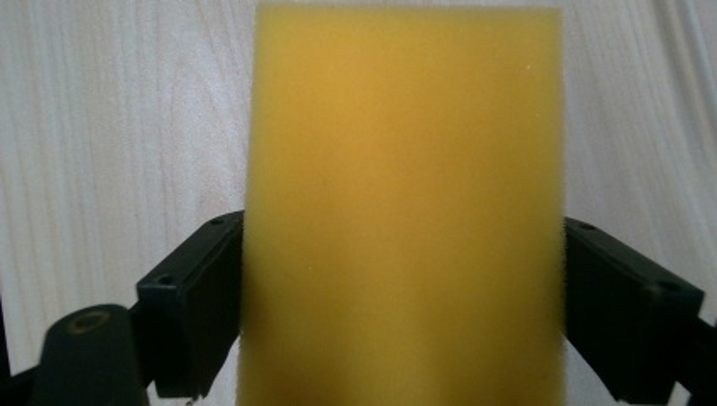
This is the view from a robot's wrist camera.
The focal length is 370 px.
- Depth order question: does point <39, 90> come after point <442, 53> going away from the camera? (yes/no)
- Yes.
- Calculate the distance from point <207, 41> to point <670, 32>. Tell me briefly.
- The segment joining point <207, 41> and point <670, 32> has a length of 14.8 cm.
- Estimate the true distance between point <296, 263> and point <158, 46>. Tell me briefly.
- The distance separating point <296, 263> and point <158, 46> is roughly 9.4 cm.
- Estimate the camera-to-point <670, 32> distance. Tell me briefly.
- The distance from the camera to point <670, 32> is 11.5 cm.
